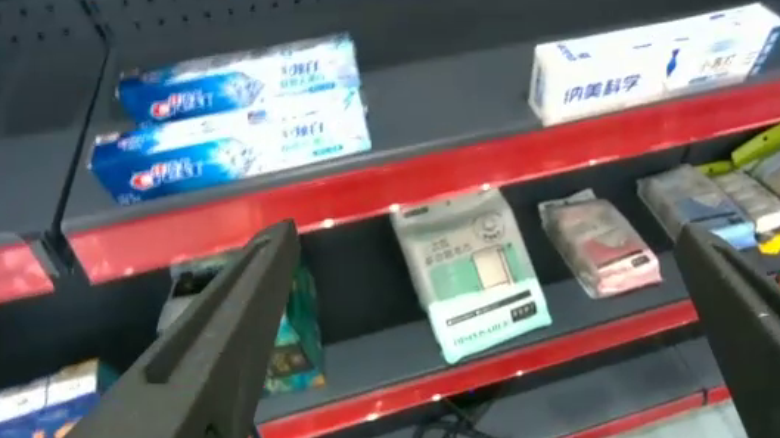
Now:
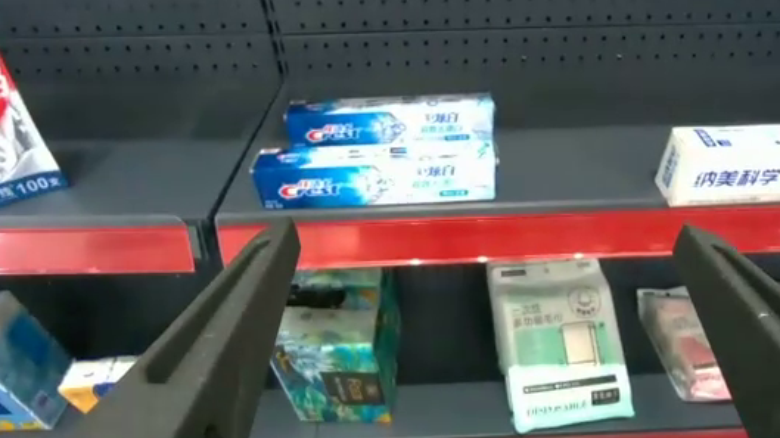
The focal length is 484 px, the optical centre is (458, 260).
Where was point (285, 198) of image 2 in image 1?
[140, 189]
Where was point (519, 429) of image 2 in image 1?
[450, 360]
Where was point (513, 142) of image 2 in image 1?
[380, 84]
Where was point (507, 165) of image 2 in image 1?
[378, 111]
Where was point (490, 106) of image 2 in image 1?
[350, 48]
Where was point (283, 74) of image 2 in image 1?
[106, 38]
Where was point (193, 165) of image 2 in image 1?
[18, 168]
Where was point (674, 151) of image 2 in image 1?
[540, 70]
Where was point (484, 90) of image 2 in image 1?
[340, 30]
